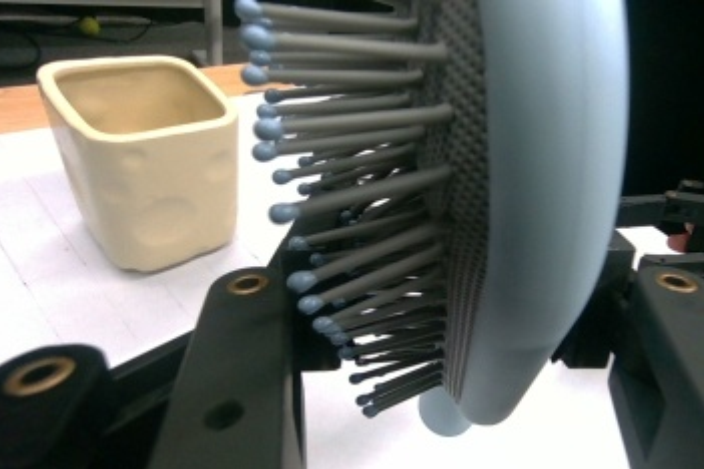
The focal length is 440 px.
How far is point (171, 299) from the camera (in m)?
0.278
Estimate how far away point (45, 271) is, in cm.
26.6
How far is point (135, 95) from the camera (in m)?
0.271
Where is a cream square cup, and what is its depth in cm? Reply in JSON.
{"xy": [141, 115], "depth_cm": 28.0}
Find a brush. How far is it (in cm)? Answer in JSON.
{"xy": [454, 127], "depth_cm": 6.2}
